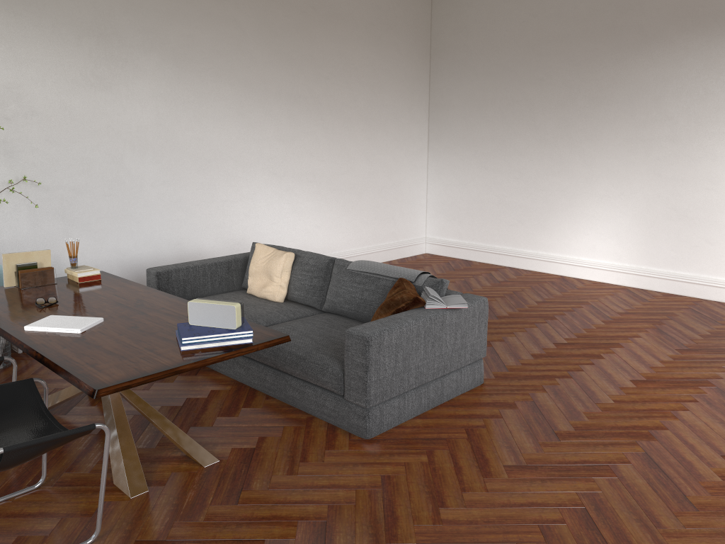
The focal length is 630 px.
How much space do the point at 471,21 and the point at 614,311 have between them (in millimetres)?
4378

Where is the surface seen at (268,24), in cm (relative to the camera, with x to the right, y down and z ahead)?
(-103, -286, 688)

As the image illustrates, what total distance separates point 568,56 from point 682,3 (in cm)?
130

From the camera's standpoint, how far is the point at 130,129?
19.6 feet

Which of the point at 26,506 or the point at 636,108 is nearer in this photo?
the point at 26,506

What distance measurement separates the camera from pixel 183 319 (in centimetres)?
350

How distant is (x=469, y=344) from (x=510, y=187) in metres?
4.53

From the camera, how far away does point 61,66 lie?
17.9 feet

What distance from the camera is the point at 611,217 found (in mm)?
7464

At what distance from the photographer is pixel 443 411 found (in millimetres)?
4093

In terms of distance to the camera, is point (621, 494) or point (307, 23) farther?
point (307, 23)

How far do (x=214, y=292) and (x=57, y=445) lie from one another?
3119 mm

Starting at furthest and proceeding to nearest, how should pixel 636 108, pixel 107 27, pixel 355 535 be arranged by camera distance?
1. pixel 636 108
2. pixel 107 27
3. pixel 355 535

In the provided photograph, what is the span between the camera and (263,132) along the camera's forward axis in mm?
7065

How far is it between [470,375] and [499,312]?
6.82ft

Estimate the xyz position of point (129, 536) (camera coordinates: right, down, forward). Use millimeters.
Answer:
(-1048, 1126, 2819)

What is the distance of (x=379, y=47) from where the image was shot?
8144 mm

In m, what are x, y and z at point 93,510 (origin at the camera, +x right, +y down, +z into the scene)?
(-1.29, 1.08, 3.01)

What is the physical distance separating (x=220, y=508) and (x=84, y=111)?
4.14m

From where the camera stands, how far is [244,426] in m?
3.88

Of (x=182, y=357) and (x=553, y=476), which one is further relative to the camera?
(x=553, y=476)

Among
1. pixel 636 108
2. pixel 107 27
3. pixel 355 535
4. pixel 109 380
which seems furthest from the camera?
pixel 636 108

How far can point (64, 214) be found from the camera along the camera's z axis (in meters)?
5.67
